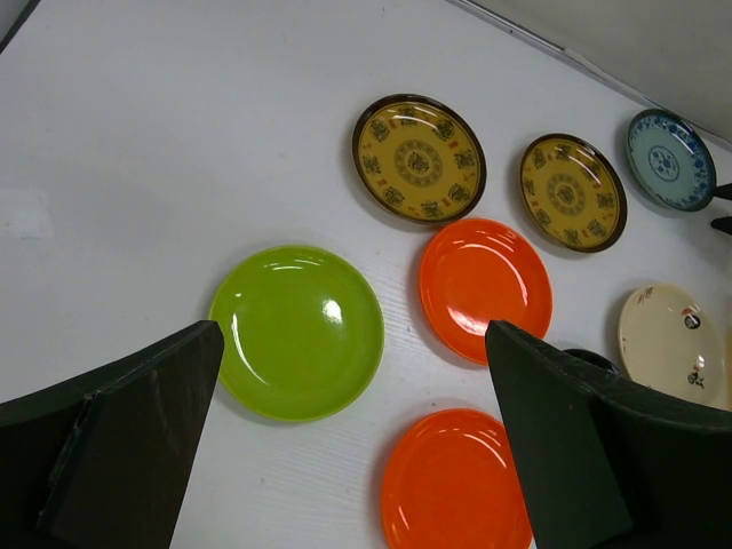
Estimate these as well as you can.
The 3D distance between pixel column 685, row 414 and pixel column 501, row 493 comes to 0.380 meters.
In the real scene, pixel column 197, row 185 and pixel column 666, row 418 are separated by 0.403 meters, point to point.
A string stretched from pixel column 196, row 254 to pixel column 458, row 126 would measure 0.307 meters.
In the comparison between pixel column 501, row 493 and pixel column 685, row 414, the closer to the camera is pixel column 685, row 414.
